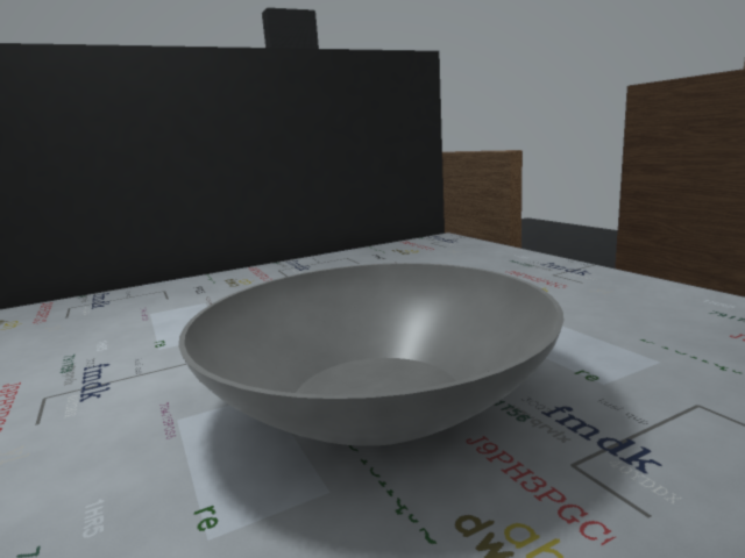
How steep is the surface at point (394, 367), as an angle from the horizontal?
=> 0°.
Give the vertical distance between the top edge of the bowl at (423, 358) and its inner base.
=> 6.6 centimeters.
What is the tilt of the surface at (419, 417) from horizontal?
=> 55°.
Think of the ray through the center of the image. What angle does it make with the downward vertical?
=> 74°.
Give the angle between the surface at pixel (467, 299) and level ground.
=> 52°.
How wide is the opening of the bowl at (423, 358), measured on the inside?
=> 24.4 centimeters.
